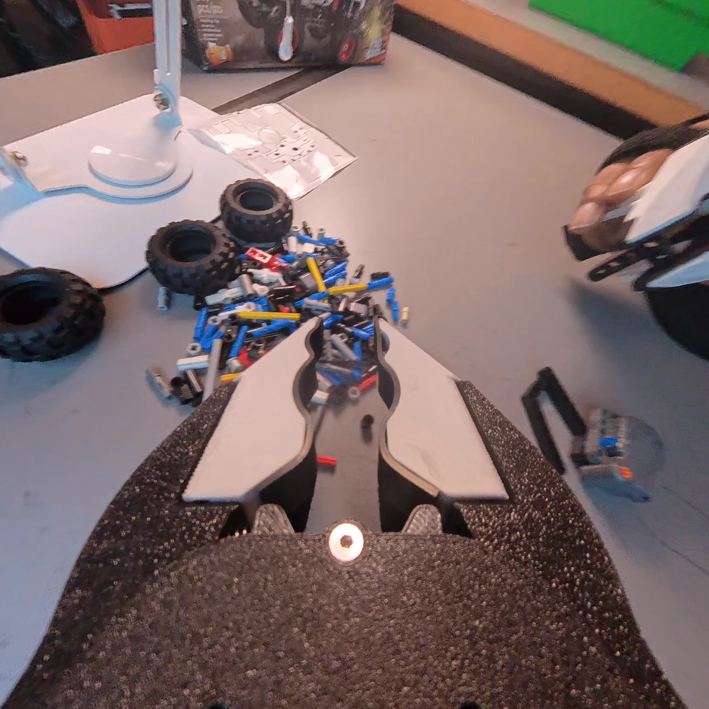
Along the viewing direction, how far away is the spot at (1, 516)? 13.4 centimeters
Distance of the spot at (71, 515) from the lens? 13.9 centimeters
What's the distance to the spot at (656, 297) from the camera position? 28.4 centimeters
